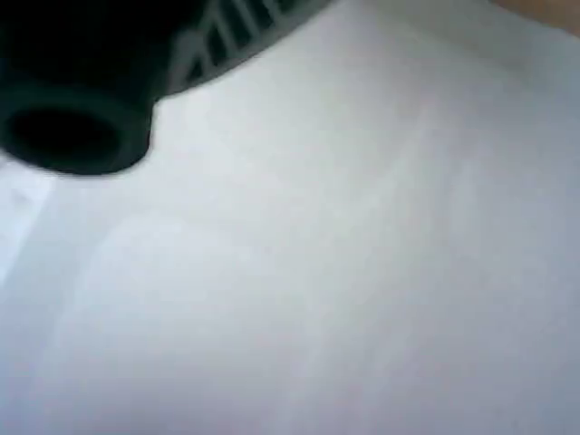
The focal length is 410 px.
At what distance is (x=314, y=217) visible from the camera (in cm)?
22.8

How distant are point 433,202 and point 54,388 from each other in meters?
0.24

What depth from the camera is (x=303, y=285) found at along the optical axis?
235 mm

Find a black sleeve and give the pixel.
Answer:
[72, 117]

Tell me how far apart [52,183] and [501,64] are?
0.24m

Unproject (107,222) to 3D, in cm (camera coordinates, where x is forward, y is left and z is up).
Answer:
(22.2, 9.5, -0.6)

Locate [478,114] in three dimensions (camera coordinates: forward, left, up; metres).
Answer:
(0.223, -0.105, 0.052)

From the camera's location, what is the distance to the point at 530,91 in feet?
0.73

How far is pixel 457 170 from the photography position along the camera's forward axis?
22.8 centimetres

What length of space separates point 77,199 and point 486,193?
0.22 metres

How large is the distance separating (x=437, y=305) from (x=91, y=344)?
0.20 m

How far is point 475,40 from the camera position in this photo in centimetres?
21.6

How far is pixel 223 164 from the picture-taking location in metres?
0.22

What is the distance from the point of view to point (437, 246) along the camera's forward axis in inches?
9.26

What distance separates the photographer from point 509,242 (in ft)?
0.78
